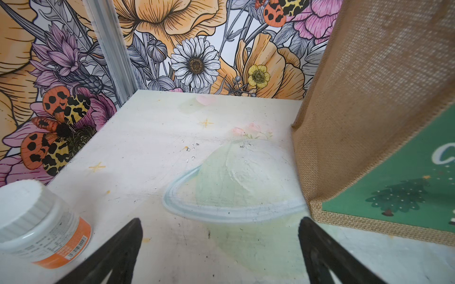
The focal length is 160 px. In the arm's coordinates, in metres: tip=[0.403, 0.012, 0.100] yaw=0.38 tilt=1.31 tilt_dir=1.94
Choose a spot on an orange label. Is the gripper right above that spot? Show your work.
Orange label: pixel (72, 247)
Where the gripper would land: (219, 267)
Error right in the image ≈ -0.139 m
Error up in the image ≈ 0.011 m
Image right, in the arm's axes = (cos(yaw), sin(yaw)) = (cos(0.38), sin(0.38)) = (0.929, 0.371)
Image up, in the arm's axes = (-sin(yaw), cos(yaw)) = (-0.371, 0.929)
Move = error right * image right + error up * image up = -0.139 * (0.929, 0.371) + 0.011 * (-0.371, 0.929) = (-0.133, -0.041) m
Goal = tip + move = (0.403, 0.012) + (-0.133, -0.041) = (0.270, -0.029) m
Distance to move = sqrt((-0.133)^2 + (-0.041)^2) = 0.139 m
Lined up (within 0.02 m)? 0.139 >= 0.02, so no
